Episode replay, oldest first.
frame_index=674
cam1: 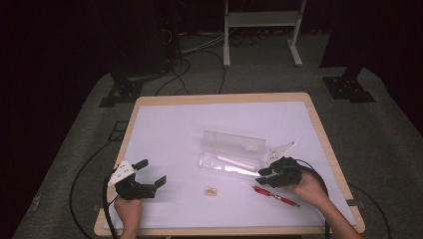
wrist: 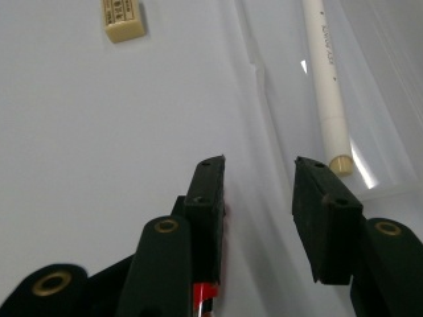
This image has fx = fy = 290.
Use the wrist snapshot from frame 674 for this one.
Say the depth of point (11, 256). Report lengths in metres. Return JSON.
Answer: {"answer_m": 0.150}
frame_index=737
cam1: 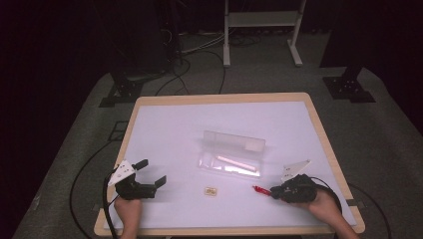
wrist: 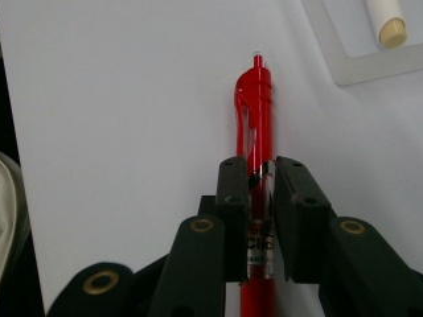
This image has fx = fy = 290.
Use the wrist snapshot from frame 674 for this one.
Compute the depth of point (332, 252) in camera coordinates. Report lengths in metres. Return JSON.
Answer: {"answer_m": 0.071}
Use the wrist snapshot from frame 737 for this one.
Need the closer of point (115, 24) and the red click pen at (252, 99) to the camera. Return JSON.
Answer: {"answer": "red click pen at (252, 99)"}
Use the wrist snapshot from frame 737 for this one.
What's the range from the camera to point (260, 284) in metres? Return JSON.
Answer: {"answer_m": 0.083}
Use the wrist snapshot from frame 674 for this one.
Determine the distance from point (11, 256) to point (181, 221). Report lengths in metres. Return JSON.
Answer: {"answer_m": 0.127}
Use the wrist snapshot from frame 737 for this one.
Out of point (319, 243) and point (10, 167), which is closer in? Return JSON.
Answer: {"answer": "point (319, 243)"}
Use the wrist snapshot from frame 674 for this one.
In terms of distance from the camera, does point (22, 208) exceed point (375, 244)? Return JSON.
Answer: {"answer": true}
